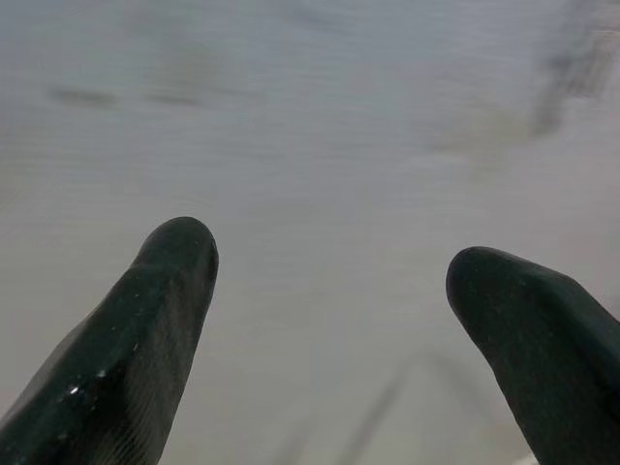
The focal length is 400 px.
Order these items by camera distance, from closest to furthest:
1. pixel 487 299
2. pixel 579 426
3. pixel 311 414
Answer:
pixel 579 426 → pixel 487 299 → pixel 311 414

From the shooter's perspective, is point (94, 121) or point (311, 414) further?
point (311, 414)

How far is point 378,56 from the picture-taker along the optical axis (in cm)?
20.1

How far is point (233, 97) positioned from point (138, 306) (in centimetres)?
14.0

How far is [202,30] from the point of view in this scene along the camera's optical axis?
0.16m

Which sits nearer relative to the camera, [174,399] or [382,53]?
[174,399]

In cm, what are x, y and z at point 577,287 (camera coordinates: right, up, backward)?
(5.0, -1.0, -7.3)

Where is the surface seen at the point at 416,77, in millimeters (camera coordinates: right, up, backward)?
(57, 86, -216)

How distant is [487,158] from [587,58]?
0.293 ft

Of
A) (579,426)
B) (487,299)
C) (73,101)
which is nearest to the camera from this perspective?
(579,426)

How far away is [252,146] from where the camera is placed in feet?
0.65

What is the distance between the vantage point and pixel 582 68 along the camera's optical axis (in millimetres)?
263

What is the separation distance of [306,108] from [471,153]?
12.8 centimetres

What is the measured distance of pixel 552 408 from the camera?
0.222 ft

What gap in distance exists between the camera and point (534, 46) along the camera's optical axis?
0.778 feet

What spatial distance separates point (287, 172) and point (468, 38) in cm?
12.5

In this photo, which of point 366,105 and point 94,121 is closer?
point 94,121

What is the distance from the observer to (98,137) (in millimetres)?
169

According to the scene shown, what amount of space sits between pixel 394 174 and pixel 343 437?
29.8 cm

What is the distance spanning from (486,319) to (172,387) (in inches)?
2.64

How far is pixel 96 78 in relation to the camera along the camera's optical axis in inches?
6.20

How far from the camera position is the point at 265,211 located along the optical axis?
0.22 m

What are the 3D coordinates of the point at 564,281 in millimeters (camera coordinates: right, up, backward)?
(48, -9, -74)
